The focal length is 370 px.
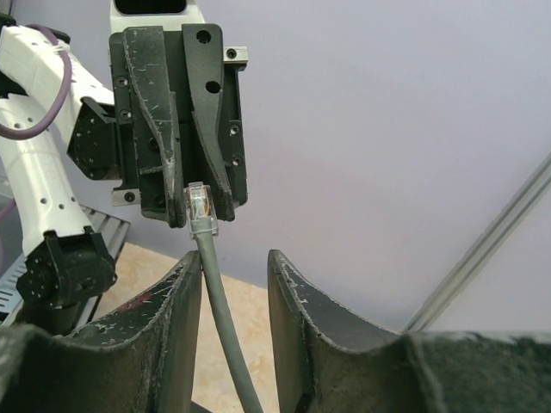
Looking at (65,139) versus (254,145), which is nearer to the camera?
(65,139)

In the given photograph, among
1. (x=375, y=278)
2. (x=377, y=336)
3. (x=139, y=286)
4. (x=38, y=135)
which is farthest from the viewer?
(x=375, y=278)

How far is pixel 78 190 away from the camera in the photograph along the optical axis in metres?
0.70

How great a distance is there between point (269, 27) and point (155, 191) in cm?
51.9

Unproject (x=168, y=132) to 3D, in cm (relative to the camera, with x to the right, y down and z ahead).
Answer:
(-4.7, -3.3, 16.0)

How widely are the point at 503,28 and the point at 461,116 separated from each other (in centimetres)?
15.3

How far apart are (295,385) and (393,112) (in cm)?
69.8

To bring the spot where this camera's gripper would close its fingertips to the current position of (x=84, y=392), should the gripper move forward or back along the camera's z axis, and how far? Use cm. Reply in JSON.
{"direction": "back", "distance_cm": 10.5}

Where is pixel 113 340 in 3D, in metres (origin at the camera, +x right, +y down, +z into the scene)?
(-0.029, 0.024, 0.064)

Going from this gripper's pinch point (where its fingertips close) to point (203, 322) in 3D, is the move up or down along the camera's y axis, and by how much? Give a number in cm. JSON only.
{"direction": "down", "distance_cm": 17.0}

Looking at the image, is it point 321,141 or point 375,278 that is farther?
point 375,278

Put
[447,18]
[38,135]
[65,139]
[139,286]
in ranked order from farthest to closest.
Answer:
[447,18], [139,286], [38,135], [65,139]

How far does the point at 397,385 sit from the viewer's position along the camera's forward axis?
3.6 cm

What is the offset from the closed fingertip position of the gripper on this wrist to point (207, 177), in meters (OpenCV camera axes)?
(-0.015, -0.034, 0.018)

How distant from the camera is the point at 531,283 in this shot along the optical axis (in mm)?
748

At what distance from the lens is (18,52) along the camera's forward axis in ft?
1.23

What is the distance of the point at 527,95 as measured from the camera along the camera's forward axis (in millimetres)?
723

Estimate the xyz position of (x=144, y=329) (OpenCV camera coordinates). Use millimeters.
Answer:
(-26, 25, 73)

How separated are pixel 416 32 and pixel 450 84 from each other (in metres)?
0.12

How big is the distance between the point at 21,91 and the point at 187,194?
1.336ft

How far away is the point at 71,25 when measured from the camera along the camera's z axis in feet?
1.88

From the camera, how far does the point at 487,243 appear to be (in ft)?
2.76

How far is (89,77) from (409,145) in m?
0.58

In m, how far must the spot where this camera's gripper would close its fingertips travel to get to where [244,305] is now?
0.57

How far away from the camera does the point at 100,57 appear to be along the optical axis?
0.60m

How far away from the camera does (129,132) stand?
7.83 inches

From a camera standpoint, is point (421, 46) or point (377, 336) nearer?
point (377, 336)
